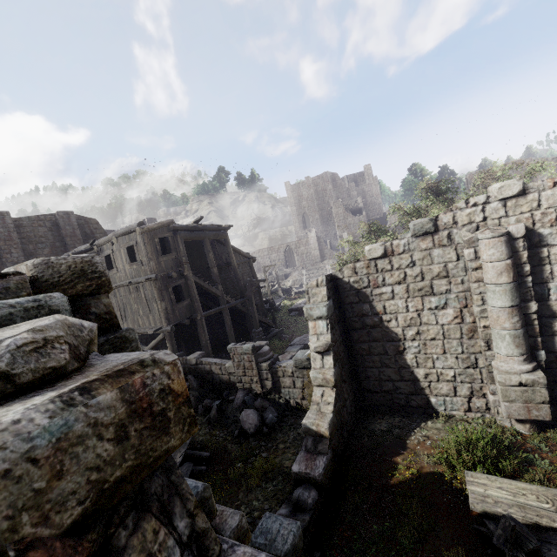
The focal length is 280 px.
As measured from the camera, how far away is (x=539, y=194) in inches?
278

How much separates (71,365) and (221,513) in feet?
14.9

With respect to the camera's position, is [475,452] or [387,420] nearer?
[475,452]

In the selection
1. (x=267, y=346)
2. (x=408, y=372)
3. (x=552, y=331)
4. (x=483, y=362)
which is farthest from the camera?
(x=267, y=346)

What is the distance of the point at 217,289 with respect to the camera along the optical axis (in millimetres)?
18797

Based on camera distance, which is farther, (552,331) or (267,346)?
(267,346)

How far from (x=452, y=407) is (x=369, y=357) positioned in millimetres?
2853

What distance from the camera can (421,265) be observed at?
859cm

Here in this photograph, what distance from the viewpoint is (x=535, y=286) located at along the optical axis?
7418mm

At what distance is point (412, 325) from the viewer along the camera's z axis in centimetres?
900

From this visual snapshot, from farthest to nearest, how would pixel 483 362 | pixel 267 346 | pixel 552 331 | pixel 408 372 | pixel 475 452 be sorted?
pixel 267 346
pixel 408 372
pixel 483 362
pixel 552 331
pixel 475 452

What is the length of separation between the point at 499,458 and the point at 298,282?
36.2 m

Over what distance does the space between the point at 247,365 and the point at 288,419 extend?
2.75 meters

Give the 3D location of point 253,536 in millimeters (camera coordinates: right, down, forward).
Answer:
(-481, 5006, 5402)

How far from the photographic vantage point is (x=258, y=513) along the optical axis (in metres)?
6.94

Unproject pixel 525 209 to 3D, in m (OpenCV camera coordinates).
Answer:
(6.42, -1.80, 7.24)

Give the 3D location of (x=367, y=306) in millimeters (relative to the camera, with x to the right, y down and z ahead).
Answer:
(3065, 972, 9570)

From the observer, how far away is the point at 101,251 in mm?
16938

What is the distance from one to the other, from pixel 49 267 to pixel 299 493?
6.74 meters

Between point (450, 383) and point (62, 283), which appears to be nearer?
point (62, 283)

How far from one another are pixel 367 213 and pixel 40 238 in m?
58.2

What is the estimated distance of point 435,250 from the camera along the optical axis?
834cm

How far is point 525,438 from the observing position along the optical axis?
290 inches
